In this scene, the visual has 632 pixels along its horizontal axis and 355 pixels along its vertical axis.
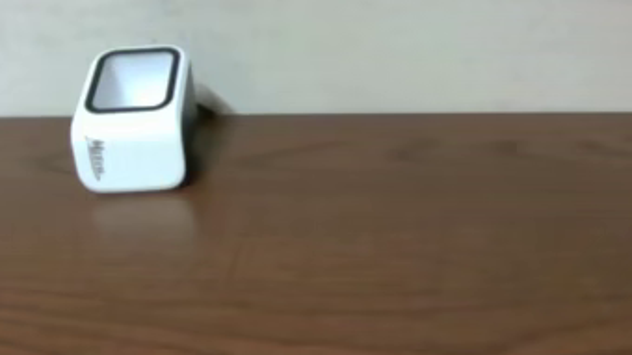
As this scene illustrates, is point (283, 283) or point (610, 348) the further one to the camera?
point (283, 283)

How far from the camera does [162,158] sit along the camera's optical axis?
47.7 centimetres

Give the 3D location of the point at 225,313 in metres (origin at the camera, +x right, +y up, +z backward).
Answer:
(-0.054, -0.082, -0.362)

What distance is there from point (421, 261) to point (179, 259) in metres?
0.164

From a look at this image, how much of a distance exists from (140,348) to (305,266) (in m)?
0.115

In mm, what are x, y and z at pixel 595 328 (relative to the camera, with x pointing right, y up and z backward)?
(158, -85, -331)

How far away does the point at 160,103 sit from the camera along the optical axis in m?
0.478

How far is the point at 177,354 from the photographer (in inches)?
13.17

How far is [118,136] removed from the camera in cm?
46.5

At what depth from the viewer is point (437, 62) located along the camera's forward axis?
1.882ft

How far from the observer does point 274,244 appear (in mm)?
422

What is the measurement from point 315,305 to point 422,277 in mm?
72

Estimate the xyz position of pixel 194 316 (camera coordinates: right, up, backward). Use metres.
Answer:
(-0.073, -0.084, -0.360)

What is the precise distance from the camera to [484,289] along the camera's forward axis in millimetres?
366

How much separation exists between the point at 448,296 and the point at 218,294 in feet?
0.468

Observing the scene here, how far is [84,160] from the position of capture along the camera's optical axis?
0.475 metres

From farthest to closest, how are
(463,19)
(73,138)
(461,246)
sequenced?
(463,19) → (73,138) → (461,246)

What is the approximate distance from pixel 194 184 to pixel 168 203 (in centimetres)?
3.1

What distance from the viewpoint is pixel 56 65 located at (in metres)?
0.618

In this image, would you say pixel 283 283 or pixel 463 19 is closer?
pixel 283 283

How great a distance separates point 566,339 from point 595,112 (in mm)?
329

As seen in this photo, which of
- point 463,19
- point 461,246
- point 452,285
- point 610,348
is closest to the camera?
point 610,348

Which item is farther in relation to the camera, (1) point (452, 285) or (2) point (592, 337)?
(1) point (452, 285)
